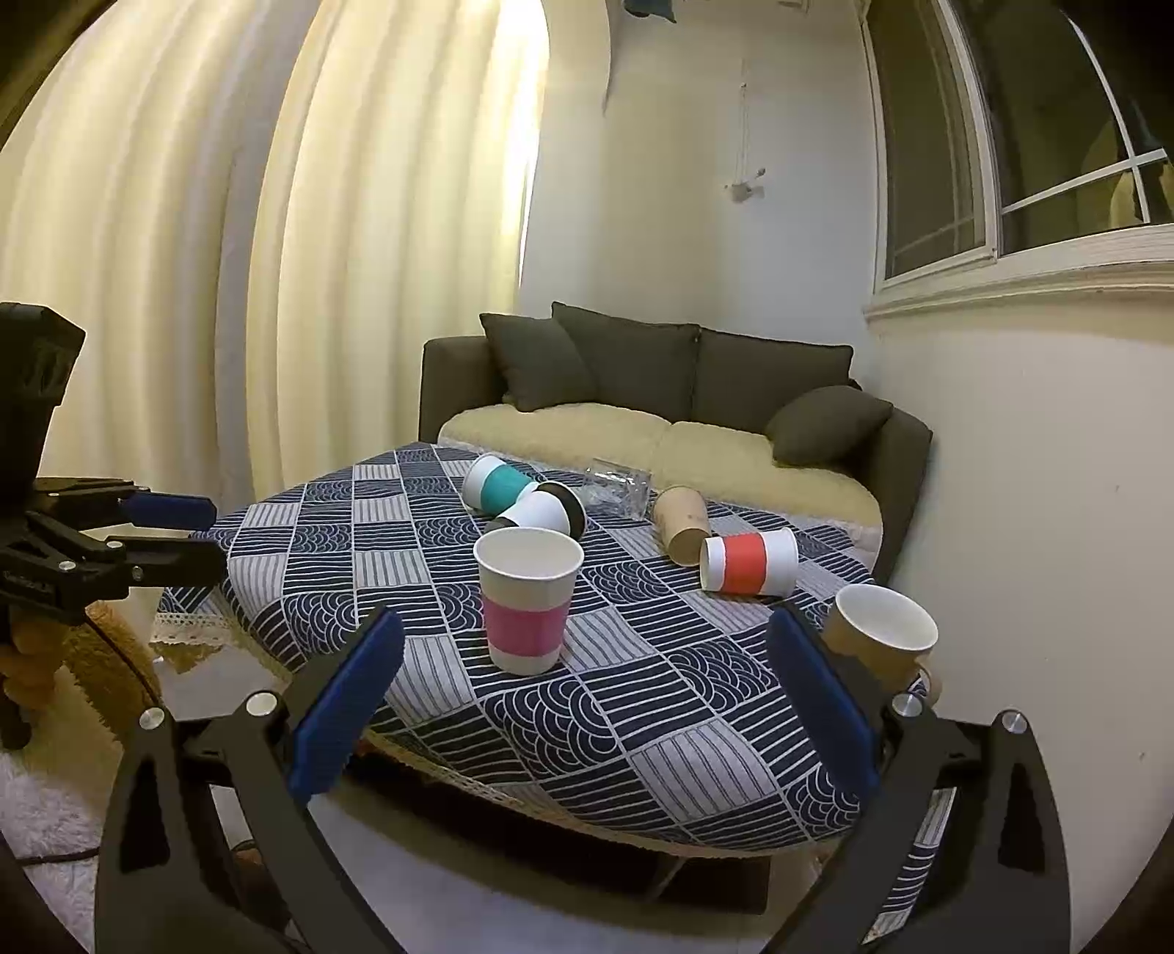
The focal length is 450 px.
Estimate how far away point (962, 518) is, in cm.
65.3
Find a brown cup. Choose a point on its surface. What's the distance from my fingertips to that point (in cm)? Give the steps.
Where the fingertips would meet: pixel (586, 612), depth: about 12.9 cm
Brown cup: pixel (682, 521), depth: about 48.7 cm
Forward = object depth - fingertip depth = 48.7 - 12.9 = 35.8 cm
Right of the fingertips: about 10.9 cm
Down from the fingertips: about 0.0 cm
Straight-line distance = sqrt(forward^2 + right^2 + down^2) = sqrt(35.8^2 + 10.9^2 + 0.0^2) = 37.4 cm
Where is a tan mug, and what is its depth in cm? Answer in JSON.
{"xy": [878, 617], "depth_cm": 32.6}
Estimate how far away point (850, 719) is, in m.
0.07
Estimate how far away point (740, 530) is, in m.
0.61
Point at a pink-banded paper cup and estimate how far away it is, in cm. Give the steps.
Pixel: (507, 551)
Opposite edges: (524, 527), (546, 669)
Size in the image = sqrt((546 - 524)^2 + (669 - 527)^2) = 144 px
True size: about 10.6 cm
Depth = focal length * true size / size in the image = 450 * 10.6 / 144 = 33.1 cm
